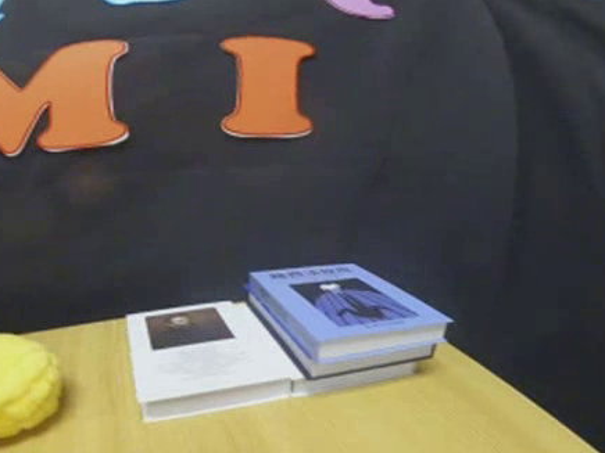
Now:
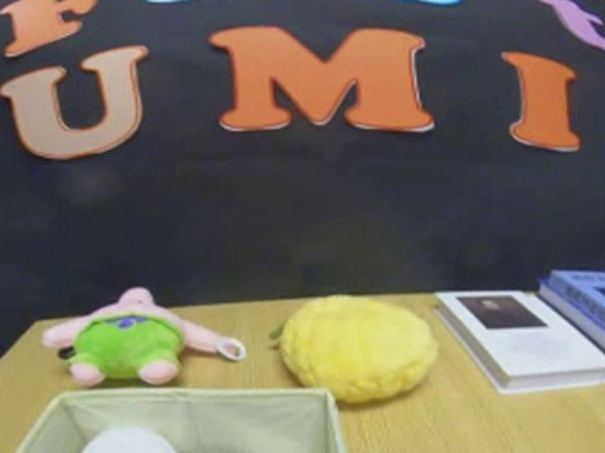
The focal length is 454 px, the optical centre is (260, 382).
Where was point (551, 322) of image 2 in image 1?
[242, 331]
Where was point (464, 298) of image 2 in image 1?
[154, 317]
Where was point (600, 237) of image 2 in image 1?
[348, 227]
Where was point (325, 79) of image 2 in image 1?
[19, 107]
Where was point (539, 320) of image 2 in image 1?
[227, 332]
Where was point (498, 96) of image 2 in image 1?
[212, 90]
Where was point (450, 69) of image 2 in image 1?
[157, 71]
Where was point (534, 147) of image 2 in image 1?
[254, 139]
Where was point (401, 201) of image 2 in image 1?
[108, 220]
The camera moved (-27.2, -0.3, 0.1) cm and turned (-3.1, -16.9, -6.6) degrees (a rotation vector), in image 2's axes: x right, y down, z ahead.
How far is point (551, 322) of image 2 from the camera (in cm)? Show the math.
In image 1: (242, 331)
Lens distortion: too large to triangulate
Depth ≈ 57.9 cm
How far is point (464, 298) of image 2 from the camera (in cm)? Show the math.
In image 1: (154, 317)
Lens distortion: too large to triangulate
Depth ≈ 67.4 cm
